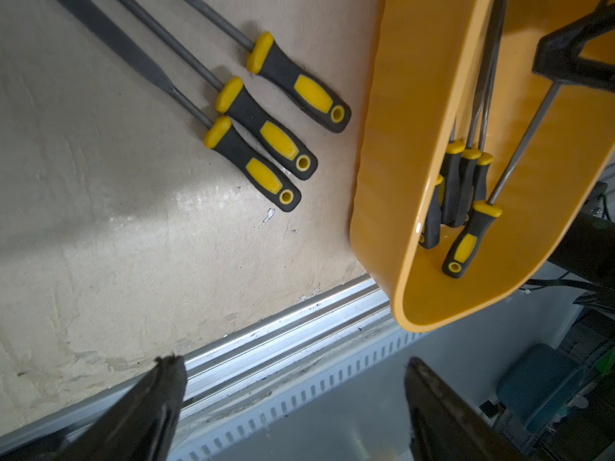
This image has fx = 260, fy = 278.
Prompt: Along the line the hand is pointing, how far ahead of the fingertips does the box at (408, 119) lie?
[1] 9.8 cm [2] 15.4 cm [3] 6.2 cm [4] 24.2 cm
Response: 3

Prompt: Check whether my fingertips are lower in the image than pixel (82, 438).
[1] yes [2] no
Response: 2

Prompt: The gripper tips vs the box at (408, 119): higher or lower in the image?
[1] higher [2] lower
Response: 2

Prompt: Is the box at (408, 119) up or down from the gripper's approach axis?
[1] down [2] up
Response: 2

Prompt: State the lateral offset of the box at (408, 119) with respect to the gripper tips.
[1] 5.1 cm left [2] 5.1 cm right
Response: 2

